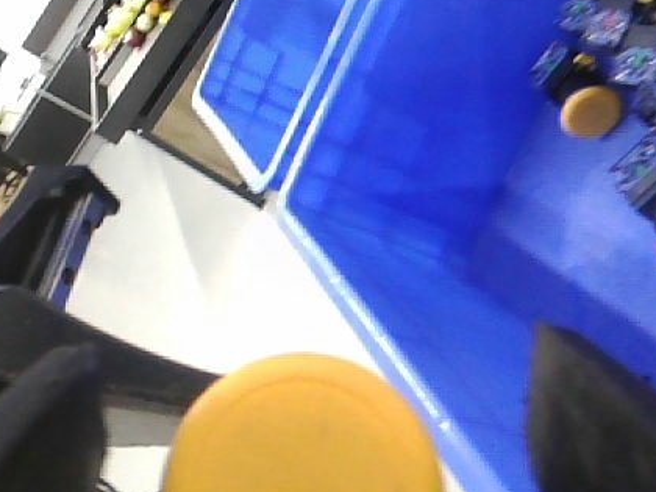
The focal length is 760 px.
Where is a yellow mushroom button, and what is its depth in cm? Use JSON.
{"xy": [305, 474], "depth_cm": 10.3}
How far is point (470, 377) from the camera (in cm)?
37.6
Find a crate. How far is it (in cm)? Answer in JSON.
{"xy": [456, 224], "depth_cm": 59.7}
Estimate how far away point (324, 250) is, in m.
0.481
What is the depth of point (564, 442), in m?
0.103
